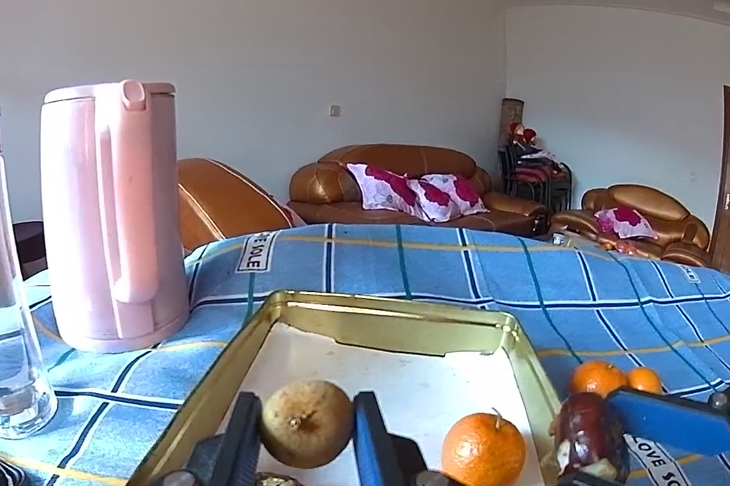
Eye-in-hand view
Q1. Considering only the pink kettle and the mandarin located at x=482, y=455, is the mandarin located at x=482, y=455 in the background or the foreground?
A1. the foreground

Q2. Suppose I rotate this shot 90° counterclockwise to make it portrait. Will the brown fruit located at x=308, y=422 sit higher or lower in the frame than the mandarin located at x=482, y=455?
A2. lower

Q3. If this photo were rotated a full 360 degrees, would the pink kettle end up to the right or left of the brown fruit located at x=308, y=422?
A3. left

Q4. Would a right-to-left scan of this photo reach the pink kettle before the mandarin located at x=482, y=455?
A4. no

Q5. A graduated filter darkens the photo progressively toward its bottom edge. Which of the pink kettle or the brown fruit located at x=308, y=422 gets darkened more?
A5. the brown fruit

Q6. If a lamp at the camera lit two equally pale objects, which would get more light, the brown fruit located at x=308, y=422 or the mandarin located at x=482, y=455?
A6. the brown fruit

